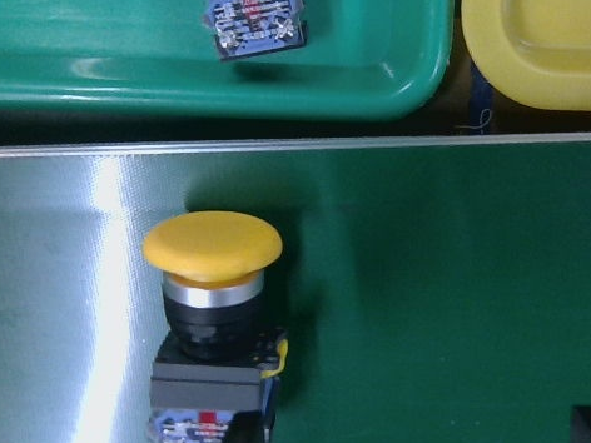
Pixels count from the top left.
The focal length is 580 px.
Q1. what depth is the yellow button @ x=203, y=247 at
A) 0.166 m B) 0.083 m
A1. A) 0.166 m

